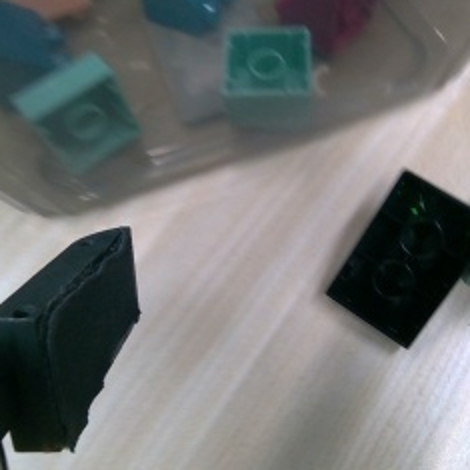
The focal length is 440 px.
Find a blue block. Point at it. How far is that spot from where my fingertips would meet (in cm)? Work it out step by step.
Where the fingertips would meet: at (306, 259), depth ≈ 11.4 cm
Blue block: at (187, 11), depth ≈ 19.1 cm
Ahead = object depth − fingertip depth = 19.1 − 11.4 = 7.7 cm
Right of the fingertips ≈ -4.6 cm
Down from the fingertips ≈ -10.4 cm
Total distance = √(ahead² + right² + down²) = √(7.7² + (-4.6)² + (-10.4)²) = 13.7 cm
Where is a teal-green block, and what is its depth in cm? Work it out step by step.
Pixel: (269, 85)
Edge pixels: (268, 29), (268, 127)
Apparent size = 127 − 29 = 98 px
Real size ≈ 3.6 cm
Depth = focal length × real size ÷ apparent size = 440 × 3.6 ÷ 98 = 16.2 cm
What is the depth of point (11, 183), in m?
0.145
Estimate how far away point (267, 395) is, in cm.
14.0
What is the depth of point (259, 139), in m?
0.174
